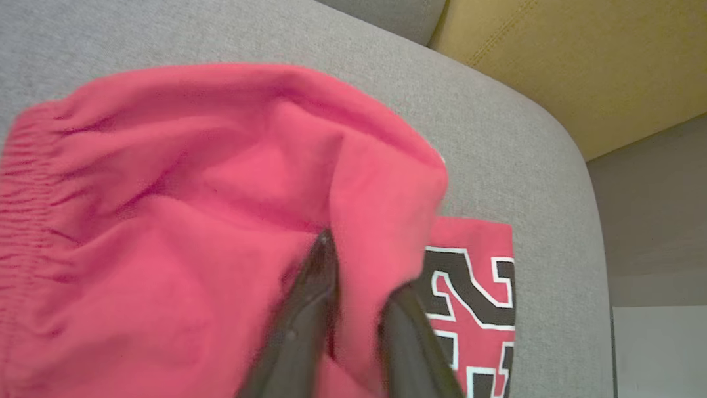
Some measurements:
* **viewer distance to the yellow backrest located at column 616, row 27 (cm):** 30
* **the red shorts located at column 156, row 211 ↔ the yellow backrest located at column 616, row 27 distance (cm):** 40
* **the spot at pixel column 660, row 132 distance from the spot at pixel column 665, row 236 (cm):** 14
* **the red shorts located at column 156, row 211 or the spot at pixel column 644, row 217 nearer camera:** red shorts located at column 156, row 211
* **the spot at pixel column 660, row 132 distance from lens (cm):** 44
